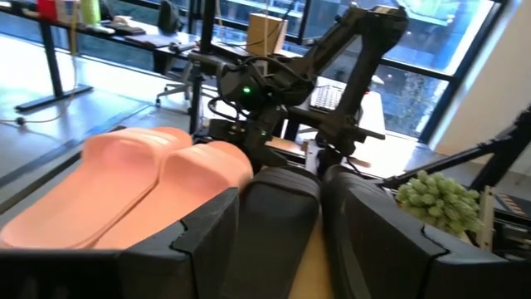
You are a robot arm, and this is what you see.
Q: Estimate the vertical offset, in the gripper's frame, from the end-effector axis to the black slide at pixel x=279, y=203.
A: 10.7 cm down
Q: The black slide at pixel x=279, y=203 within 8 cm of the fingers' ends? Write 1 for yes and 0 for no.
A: 0
